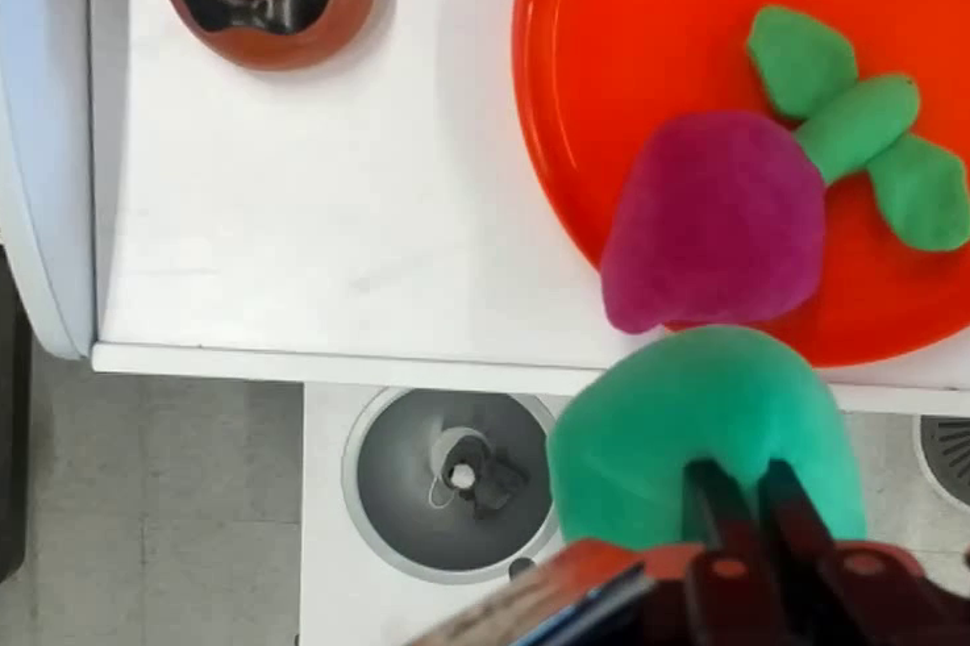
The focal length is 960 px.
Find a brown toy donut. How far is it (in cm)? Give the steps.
Location: (273, 5)
Edges: (175, 10), (369, 10)
Apparent size = 369 - 175 = 194 px
True size ≈ 5.2 cm
Depth = focal length × true size / apparent size = 960 × 5.2 / 194 = 25.7 cm
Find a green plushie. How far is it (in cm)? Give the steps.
Location: (717, 396)
Edges: (547, 444), (844, 429)
Apparent size = √((844 - 547)² + (444 - 429)²) = 297 px
True size ≈ 5.5 cm
Depth = focal length × true size / apparent size = 960 × 5.5 / 297 = 17.8 cm
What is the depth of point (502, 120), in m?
0.292
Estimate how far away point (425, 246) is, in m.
0.297
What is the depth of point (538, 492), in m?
0.719
